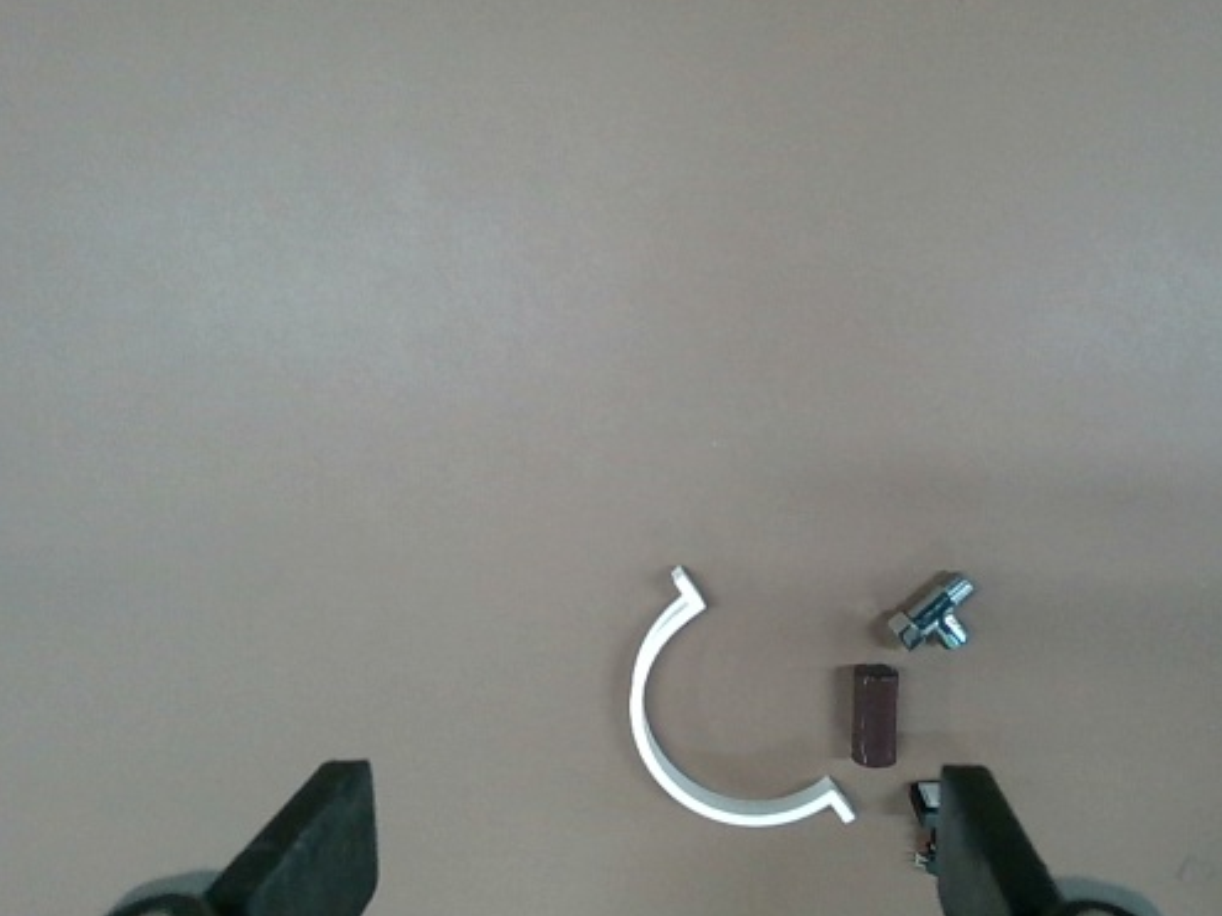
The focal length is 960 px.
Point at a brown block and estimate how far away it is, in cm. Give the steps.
Location: (875, 709)
Opposite edges: (873, 665), (873, 769)
Apparent size = 769 − 665 = 104 px
True size ≈ 6.8 cm
Depth = focal length × true size / apparent size = 960 × 6.8 / 104 = 62.8 cm
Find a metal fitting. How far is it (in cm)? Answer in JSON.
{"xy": [934, 616], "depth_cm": 61.9}
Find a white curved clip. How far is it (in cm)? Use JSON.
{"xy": [643, 712], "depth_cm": 61.9}
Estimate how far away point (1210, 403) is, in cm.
63.4
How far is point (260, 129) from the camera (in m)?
0.59
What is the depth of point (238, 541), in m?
0.61
